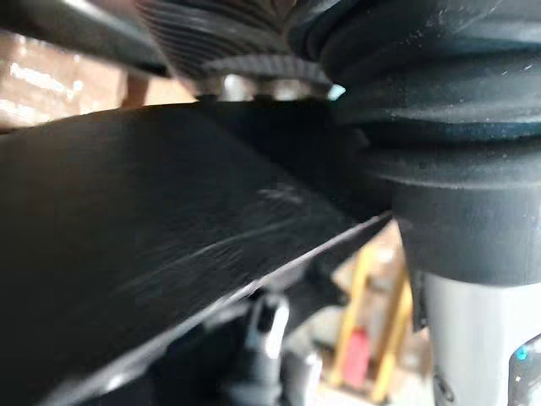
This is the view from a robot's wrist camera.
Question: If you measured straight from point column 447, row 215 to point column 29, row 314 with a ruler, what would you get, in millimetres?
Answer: 111 mm

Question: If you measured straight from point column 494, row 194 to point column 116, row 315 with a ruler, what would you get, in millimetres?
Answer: 98 mm

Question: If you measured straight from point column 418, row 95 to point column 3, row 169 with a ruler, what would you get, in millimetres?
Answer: 123 mm

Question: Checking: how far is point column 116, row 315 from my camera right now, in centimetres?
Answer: 6.5 cm

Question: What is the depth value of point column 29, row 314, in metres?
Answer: 0.063 m

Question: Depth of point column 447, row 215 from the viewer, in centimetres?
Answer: 7.0 cm

